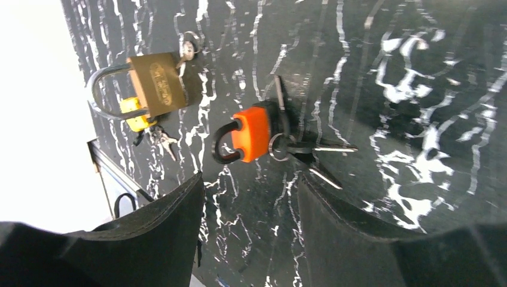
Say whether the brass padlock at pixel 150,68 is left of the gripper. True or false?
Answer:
True.
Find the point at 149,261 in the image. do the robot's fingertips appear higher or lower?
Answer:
The robot's fingertips are higher in the image.
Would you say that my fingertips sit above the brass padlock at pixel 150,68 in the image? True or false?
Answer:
False.
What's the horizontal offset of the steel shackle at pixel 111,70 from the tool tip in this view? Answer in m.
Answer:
Measured sideways from the fingers, the position of the steel shackle at pixel 111,70 is 0.133 meters to the left.
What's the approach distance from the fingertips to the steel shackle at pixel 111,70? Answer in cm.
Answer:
Along the tool axis, the steel shackle at pixel 111,70 sits beyond the tool tip by 14.2 centimeters.
